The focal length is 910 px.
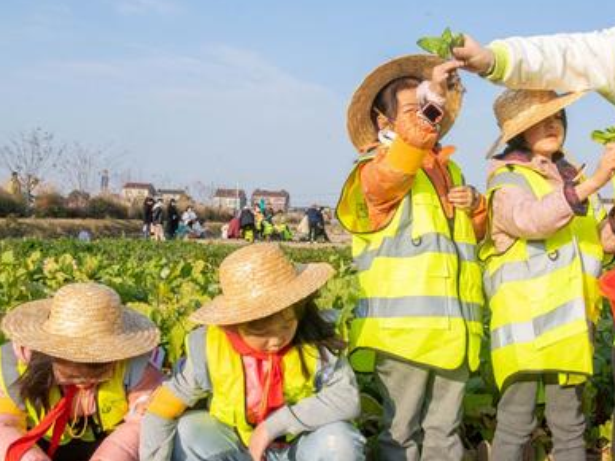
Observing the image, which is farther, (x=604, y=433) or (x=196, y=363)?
(x=604, y=433)

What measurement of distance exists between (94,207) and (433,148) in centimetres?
4615

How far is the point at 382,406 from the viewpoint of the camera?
3.79 m

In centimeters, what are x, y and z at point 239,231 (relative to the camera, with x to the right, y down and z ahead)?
(-257, 3, 3490)

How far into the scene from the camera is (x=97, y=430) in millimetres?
3521

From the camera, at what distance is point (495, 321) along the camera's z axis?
3.23m

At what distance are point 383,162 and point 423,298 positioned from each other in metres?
0.52

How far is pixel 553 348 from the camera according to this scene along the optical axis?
307cm

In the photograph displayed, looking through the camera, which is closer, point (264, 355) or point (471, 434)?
point (264, 355)

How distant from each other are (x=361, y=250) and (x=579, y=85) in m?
0.98

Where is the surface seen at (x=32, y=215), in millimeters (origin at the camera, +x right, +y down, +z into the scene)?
(-12313, -680, 42173)

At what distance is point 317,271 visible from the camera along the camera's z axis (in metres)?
3.20

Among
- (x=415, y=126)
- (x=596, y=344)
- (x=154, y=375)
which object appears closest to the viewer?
(x=415, y=126)

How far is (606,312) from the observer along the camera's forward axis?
5589mm

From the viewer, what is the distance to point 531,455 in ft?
12.3

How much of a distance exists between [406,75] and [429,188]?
461 millimetres

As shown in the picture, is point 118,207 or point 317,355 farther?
point 118,207

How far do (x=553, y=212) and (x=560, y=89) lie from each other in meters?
0.47

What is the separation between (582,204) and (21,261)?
5.72 meters

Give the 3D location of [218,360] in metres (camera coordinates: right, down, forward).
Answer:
(-0.30, 0.44, 3.14)

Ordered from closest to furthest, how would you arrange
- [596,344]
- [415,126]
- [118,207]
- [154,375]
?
[415,126], [154,375], [596,344], [118,207]

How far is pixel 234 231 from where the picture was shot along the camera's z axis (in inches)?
1392

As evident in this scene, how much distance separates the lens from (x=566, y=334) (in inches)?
121
